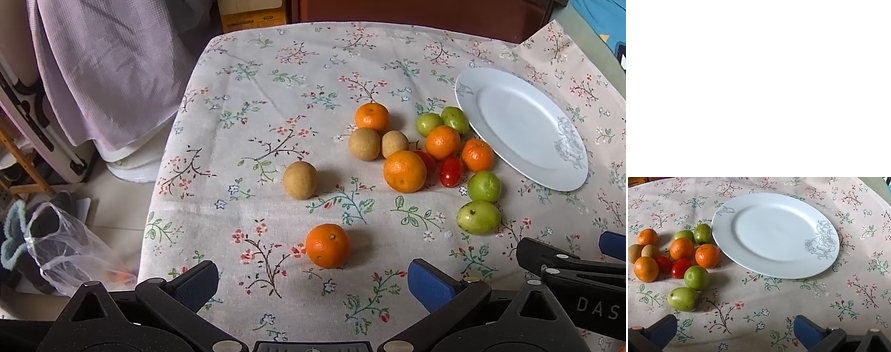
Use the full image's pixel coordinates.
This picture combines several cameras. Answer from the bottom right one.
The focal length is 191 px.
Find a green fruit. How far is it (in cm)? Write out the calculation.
Location: (683, 299)
Endpoints: (679, 310), (686, 286)
Span in pixels = sqrt((686 - 679)^2 + (310 - 286)^2) = 25 px
True span ≈ 2.7 cm
Depth = focal length * true span / span in pixels = 191 * 2.7 / 25 = 20.6 cm
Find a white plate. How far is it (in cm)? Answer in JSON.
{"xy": [776, 254], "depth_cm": 26.2}
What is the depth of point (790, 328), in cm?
19.7
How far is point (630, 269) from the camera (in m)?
0.248
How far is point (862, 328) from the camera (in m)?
0.192
